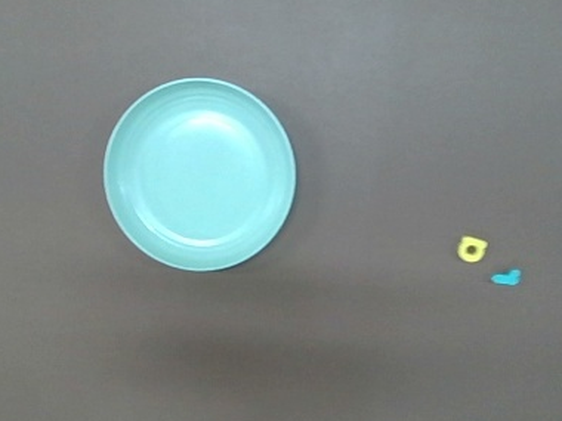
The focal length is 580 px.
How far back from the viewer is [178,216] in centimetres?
60.6

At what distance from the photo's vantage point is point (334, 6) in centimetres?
58.6

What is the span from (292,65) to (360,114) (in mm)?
85

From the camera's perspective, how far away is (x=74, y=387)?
64.0cm

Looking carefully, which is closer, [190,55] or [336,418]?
[190,55]

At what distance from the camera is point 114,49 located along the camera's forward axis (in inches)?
23.39

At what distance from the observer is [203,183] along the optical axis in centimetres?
60.3

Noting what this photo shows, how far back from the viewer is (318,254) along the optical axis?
61.6 cm

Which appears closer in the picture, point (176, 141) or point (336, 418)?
point (176, 141)

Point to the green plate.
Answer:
(198, 175)

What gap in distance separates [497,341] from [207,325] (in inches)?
12.30

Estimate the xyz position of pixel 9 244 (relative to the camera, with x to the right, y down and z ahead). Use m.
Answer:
(-0.306, 0.038, 0.621)

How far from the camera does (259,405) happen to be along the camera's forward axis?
638mm

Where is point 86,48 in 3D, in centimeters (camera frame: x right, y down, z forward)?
(-20.5, -17.1, 59.4)

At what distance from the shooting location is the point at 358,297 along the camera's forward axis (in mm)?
621

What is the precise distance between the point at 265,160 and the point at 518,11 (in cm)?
28.6

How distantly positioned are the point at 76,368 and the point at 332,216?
339 millimetres
